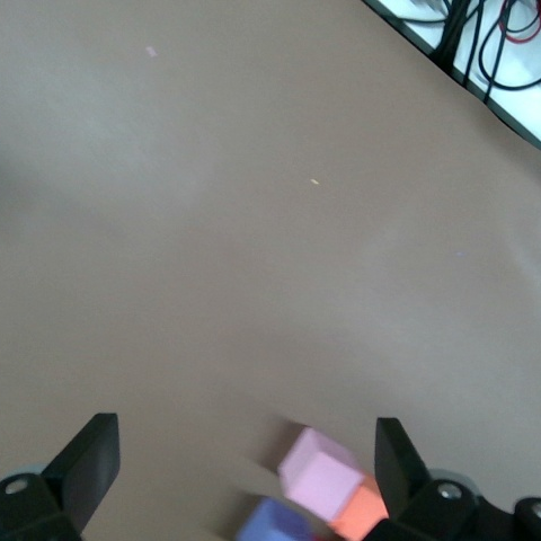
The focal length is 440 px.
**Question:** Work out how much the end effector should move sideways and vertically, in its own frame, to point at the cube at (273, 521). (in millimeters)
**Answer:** Right 8 mm and down 237 mm

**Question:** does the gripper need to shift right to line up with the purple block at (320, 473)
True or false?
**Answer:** True

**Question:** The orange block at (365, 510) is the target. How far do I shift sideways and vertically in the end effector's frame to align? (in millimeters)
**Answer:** Right 109 mm and down 221 mm

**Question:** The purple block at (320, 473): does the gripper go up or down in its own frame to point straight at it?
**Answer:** Down

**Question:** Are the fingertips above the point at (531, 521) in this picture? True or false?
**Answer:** True

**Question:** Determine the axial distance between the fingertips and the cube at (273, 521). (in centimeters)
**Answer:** Around 29.7 cm

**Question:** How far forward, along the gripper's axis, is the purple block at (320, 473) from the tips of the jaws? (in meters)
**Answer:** Around 0.287 m

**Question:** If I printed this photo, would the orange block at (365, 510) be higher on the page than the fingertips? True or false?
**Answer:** False

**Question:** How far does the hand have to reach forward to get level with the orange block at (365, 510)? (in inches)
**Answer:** Around 11.5 in

